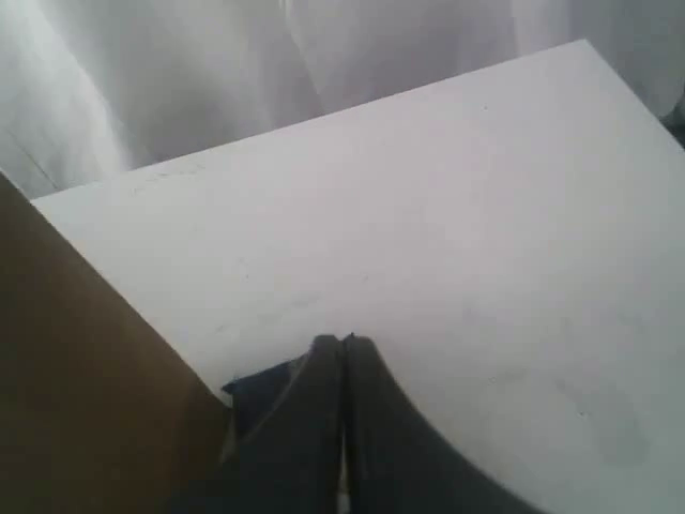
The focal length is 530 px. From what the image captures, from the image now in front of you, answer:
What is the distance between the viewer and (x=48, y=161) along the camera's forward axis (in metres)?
0.713

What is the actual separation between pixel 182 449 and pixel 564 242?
0.300 metres

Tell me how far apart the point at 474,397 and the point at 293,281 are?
0.603 feet

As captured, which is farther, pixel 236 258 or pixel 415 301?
pixel 236 258

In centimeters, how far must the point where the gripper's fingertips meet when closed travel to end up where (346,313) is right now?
29.8

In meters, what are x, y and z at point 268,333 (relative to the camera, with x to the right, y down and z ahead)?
(-0.059, 0.080, 0.427)

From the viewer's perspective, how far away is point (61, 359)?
219 mm

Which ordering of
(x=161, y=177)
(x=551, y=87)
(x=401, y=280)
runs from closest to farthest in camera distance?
(x=401, y=280) → (x=551, y=87) → (x=161, y=177)

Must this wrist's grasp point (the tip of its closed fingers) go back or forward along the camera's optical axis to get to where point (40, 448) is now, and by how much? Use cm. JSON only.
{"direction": "forward", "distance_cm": 8.5}

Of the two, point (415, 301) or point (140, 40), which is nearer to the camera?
point (415, 301)

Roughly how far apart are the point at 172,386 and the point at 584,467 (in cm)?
23.5

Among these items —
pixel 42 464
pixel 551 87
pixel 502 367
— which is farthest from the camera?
pixel 551 87

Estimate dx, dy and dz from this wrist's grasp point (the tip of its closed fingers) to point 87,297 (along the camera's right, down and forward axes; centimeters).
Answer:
(-11.2, -0.4, 11.7)

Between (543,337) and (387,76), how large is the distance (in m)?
0.382

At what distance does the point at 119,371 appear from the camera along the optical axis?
0.254 m

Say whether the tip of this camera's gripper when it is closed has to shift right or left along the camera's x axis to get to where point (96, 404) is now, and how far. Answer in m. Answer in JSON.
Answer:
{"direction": "left", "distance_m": 0.108}

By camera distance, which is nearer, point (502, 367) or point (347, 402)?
point (347, 402)

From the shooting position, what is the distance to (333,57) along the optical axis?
60.9cm

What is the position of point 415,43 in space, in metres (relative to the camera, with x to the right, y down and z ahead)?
(0.085, -0.216, 0.599)

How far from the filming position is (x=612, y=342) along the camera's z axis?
33.8 centimetres

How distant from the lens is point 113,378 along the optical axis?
25.0 centimetres

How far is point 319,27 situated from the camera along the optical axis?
0.585m

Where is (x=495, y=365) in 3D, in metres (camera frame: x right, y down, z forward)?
(0.102, 0.087, 0.352)

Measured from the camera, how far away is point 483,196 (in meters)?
0.457

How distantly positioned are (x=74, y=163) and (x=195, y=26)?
273 mm

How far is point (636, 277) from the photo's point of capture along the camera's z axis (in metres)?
0.363

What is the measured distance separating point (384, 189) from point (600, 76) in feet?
0.776
